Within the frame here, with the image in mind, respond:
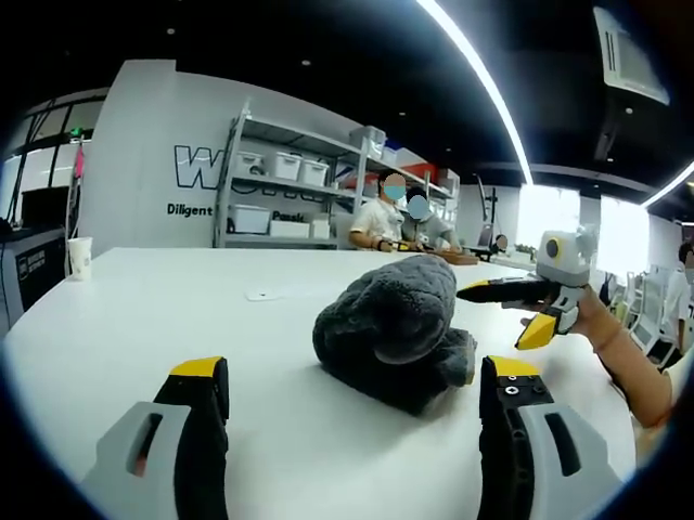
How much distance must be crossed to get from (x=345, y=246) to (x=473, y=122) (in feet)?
9.911

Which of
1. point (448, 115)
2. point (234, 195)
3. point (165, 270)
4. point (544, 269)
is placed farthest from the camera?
point (448, 115)

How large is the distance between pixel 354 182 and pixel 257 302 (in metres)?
3.066

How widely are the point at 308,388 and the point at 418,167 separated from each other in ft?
16.649

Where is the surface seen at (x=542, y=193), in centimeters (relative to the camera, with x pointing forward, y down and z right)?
(410.3, -167.0, 481.7)

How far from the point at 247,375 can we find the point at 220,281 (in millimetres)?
315

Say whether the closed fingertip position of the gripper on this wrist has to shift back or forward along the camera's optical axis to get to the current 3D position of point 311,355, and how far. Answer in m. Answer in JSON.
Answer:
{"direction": "forward", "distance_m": 0.103}

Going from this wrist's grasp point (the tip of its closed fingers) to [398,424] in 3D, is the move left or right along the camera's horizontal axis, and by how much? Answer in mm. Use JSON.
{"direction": "right", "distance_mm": 39}

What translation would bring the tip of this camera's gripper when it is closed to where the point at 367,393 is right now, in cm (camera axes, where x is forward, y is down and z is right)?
(5.3, 6.7, 1.6)

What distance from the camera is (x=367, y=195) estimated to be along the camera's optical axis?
3.182 metres

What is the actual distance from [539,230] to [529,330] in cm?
610.9

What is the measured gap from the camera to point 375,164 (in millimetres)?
2918

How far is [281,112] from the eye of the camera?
2.404m

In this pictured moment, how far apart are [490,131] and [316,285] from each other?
4070 millimetres

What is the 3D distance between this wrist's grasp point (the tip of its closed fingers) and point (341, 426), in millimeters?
72

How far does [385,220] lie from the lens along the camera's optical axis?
1682 millimetres

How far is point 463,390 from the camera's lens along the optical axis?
0.590 ft

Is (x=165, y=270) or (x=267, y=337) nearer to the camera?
(x=267, y=337)

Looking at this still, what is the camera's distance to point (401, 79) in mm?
2116

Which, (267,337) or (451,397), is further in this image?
(267,337)

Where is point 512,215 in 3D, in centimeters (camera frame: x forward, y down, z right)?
(479.4, -115.3, 415.4)

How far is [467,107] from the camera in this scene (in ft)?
7.955

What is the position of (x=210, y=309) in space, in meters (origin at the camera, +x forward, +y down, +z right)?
(0.288, 0.073, -0.207)

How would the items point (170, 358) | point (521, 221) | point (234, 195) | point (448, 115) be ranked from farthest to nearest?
point (521, 221) → point (448, 115) → point (234, 195) → point (170, 358)

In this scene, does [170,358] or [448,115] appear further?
[448,115]

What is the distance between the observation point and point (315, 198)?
298.0cm

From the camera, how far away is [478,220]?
5188 millimetres
